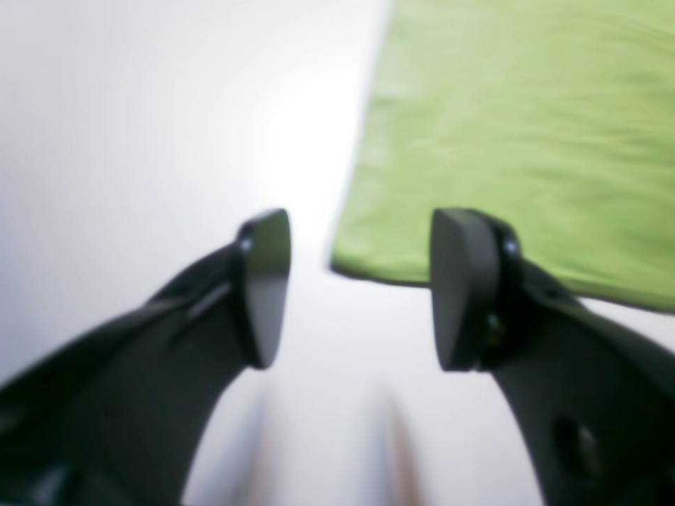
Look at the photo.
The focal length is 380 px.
What is the Euclidean distance between point 184,197 and point 72,188 in centimeters?
about 6.0 cm
Please report the distance between the lens and point 567,79. (in centimeters)
about 22.3 cm
Find the depth of point 406,416. (in centimeters)
about 16.8 cm
Looking at this photo, what's the depth of point 137,216 in centimeters?
about 20.6 cm
How far away does point 534,161 sit from the point where this was shot in centimeters?
about 20.7 cm
Find the distance between point 413,308 and point 534,161. (in centimeters)
about 10.9 cm
Which is further off, point 413,308 or point 72,188?
point 72,188
is point 184,197 closer than 10 cm to the camera
True or false?
false
